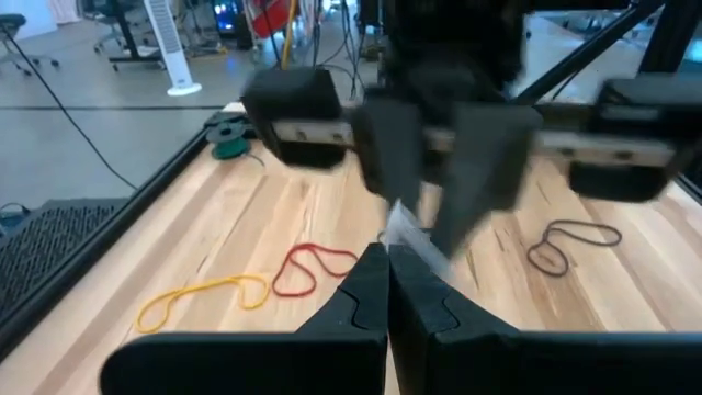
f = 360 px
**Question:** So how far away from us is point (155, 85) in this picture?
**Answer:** ~3451mm

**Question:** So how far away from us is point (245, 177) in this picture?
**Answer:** ~556mm

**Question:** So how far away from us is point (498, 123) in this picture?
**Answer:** ~143mm

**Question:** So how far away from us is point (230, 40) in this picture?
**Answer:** ~4176mm

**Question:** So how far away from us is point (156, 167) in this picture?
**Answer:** ~2125mm

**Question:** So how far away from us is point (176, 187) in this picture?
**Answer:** ~542mm

